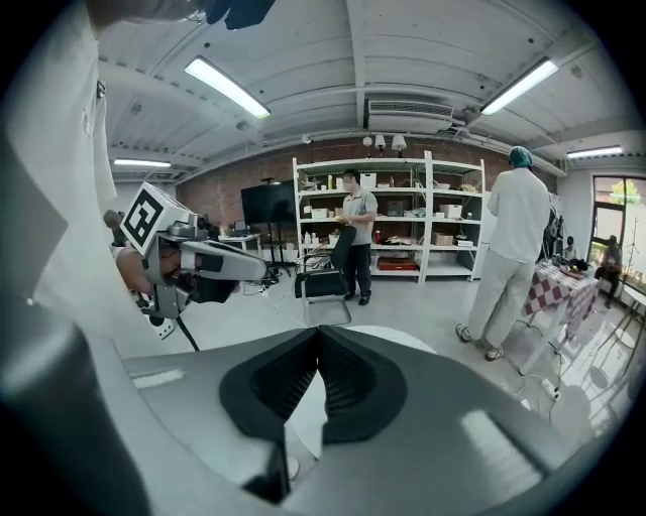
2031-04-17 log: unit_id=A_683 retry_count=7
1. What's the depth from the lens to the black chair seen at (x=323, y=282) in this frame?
1.60m
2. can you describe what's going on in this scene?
it's a wide fisheye view of a bright workshop-like room with a brick wall and white shelves full of stuff. a few people are around, some standing and some further back by the windows on the right. dark gripper jaws fill the bottom, and another device with a black and white marker cube is on the left.
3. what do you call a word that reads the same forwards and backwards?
it's called a palindrome.
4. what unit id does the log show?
A_683
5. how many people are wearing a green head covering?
just one person has a green head covering on.
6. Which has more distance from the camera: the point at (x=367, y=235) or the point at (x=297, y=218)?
The point at (x=297, y=218)
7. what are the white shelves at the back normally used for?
storing and organizing things
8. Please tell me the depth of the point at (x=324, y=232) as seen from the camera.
3.19m
